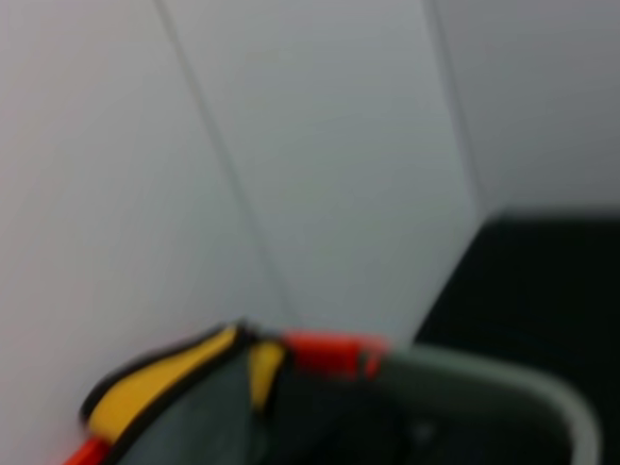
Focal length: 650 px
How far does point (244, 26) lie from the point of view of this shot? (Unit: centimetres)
46.6
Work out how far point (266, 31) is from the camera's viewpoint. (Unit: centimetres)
48.8
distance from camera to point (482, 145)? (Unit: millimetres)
754
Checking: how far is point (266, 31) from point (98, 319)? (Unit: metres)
0.247
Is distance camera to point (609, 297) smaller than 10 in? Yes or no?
no
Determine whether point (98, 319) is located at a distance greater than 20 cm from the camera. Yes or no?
yes
